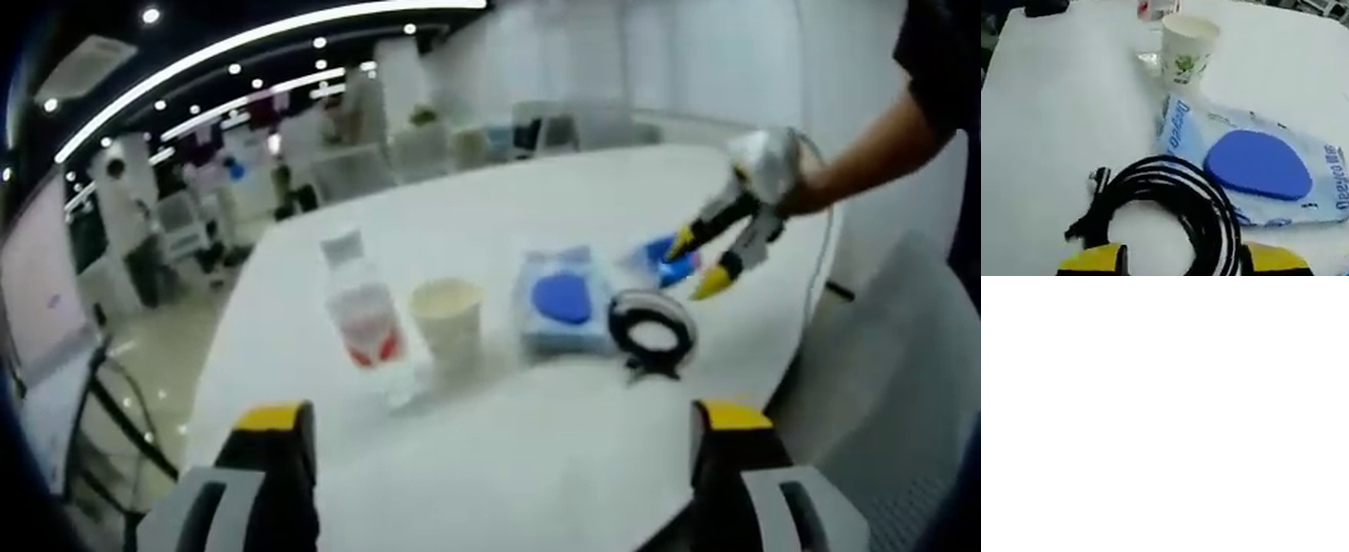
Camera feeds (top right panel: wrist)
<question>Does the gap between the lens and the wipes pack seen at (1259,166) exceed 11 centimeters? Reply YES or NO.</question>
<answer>YES</answer>
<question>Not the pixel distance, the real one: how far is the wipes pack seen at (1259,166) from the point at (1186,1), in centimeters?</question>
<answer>54.4 centimeters</answer>
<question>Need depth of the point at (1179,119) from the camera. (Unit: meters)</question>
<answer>0.263 meters</answer>
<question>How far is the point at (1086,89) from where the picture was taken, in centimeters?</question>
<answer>31.2 centimeters</answer>
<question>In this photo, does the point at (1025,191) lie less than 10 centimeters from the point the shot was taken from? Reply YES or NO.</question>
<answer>NO</answer>
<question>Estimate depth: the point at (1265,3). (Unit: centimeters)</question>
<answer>340.9 centimeters</answer>
